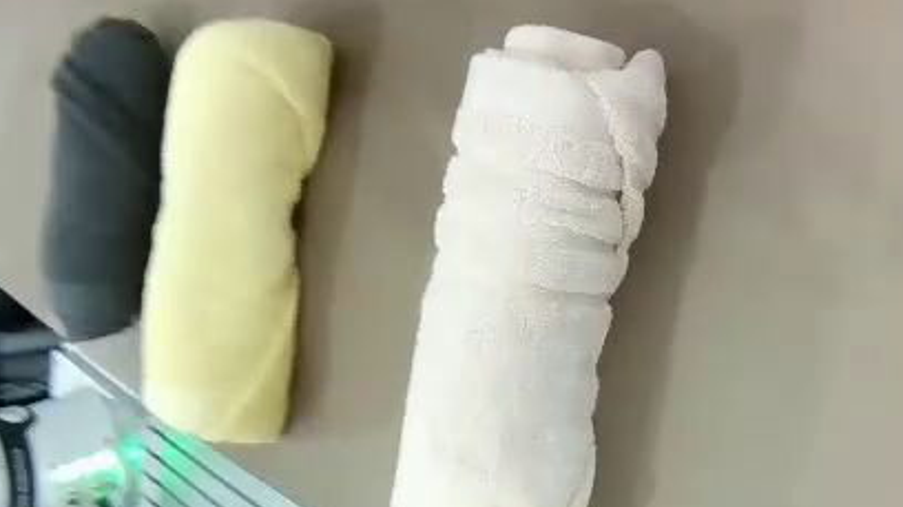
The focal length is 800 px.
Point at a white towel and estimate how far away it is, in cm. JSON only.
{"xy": [558, 125], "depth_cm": 25.9}
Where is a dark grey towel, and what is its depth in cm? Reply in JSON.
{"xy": [116, 69], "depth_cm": 43.2}
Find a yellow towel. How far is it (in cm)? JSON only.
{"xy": [248, 96], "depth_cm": 34.8}
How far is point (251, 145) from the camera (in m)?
0.356
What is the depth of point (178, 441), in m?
0.771
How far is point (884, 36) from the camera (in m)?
0.247
